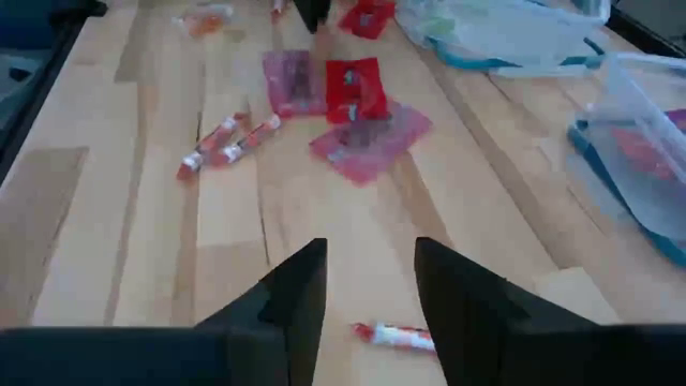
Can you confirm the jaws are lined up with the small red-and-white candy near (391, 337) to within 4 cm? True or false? false
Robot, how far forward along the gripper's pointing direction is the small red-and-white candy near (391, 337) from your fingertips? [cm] 6.3 cm
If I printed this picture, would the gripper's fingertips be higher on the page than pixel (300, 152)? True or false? false
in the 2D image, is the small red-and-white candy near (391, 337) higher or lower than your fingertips lower
